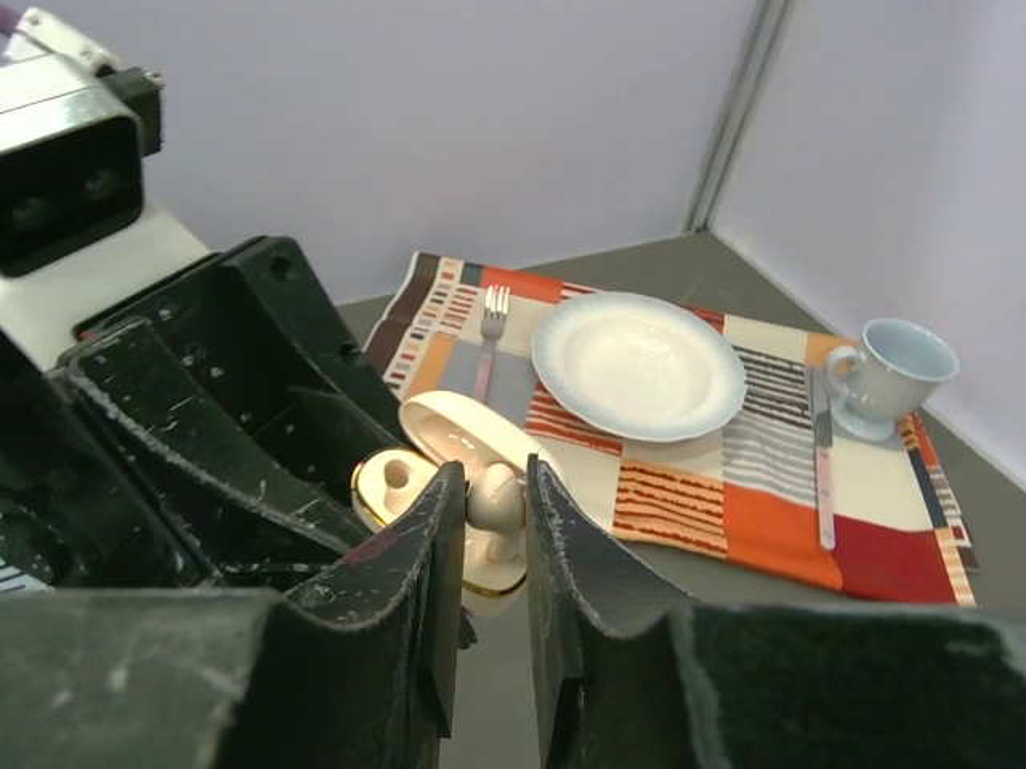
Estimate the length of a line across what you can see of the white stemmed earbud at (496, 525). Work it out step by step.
Physical size ≈ 2.4 cm
Edge pixels: (496, 463), (496, 561)
Apparent size = 561 − 463 = 98 px
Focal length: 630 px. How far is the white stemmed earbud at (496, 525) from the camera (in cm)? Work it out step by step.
Depth = focal length × physical size / apparent size = 630 × 2.4 / 98 = 15.4 cm
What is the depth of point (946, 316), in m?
0.652
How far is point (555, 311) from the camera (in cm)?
64.2
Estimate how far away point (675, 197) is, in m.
0.880
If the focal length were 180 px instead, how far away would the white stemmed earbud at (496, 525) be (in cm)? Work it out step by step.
Depth = focal length × physical size / apparent size = 180 × 2.4 / 98 = 4.4 cm
